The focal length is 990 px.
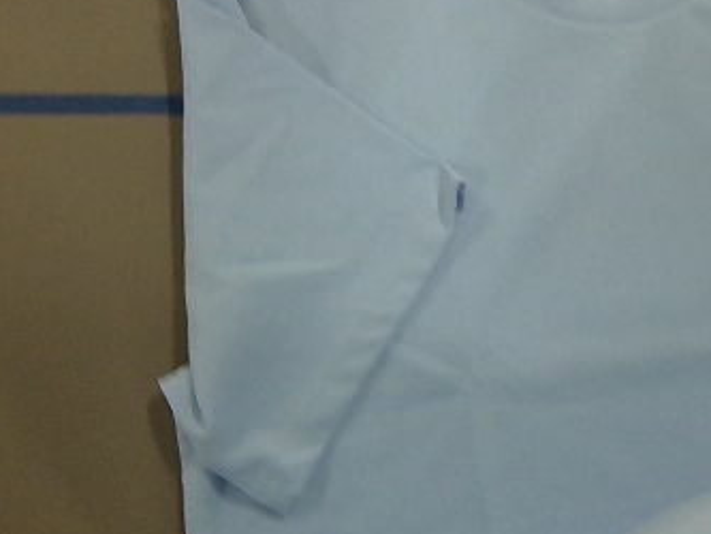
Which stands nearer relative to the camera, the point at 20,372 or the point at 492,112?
the point at 20,372

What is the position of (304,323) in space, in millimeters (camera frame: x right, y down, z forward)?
(-22, 24, 431)

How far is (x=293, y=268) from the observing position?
0.434 meters

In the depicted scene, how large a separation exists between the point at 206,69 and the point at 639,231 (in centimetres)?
22.3

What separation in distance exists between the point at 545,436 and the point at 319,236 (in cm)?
13.6

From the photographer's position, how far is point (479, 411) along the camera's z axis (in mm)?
443

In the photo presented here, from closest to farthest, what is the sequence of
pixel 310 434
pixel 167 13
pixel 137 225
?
pixel 310 434 → pixel 137 225 → pixel 167 13

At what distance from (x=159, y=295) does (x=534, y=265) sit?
0.172m

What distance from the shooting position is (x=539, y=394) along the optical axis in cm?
44.8

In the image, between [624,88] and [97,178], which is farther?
[624,88]

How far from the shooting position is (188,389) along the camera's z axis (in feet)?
1.392

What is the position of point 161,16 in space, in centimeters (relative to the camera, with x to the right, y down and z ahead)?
(-9.4, -12.3, 49.0)

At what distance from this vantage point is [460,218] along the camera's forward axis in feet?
1.500

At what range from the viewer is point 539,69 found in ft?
1.629

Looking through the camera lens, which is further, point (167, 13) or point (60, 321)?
point (167, 13)

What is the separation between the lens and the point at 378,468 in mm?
432

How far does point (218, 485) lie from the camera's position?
0.422 meters

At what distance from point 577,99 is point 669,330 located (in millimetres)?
125

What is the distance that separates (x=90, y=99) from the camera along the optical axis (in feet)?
1.546

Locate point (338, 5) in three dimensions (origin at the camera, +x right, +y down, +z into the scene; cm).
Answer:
(-0.8, -12.9, 48.6)

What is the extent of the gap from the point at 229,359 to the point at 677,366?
20.9 centimetres

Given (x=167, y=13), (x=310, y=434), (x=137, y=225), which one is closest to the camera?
(x=310, y=434)

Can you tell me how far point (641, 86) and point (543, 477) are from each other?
0.209 m
